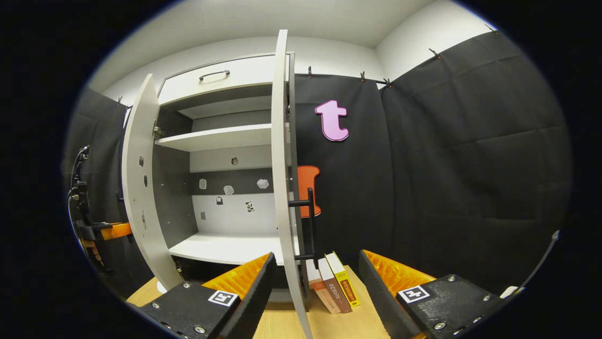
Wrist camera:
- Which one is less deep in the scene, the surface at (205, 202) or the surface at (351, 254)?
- The surface at (205, 202)
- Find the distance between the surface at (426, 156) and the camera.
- 316 mm
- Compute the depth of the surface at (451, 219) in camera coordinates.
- 236 mm
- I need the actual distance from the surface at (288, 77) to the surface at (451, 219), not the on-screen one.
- 410 mm
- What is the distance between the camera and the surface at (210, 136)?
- 202 mm
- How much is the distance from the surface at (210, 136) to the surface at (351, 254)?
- 436 mm
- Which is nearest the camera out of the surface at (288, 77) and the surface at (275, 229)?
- The surface at (288, 77)
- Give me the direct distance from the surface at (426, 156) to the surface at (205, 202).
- 495 mm
